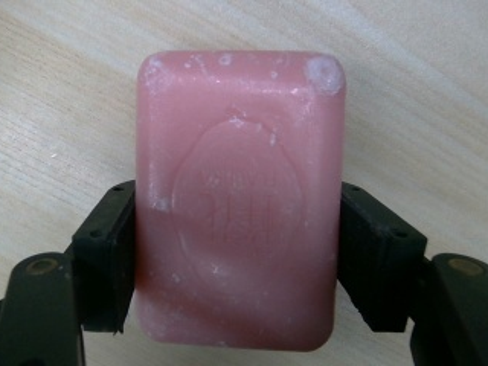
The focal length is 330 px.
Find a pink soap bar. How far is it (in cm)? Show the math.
Pixel: (241, 110)
Edges: (136, 198), (339, 201)
Size in the image = √((339 − 136)² + (201 − 198)²) = 203 px
Actual size ≈ 4.6 cm
Depth = focal length × actual size / size in the image = 330 × 4.6 / 203 = 7.5 cm
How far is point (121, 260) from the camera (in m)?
0.07
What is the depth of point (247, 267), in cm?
7.5
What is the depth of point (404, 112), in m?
0.10
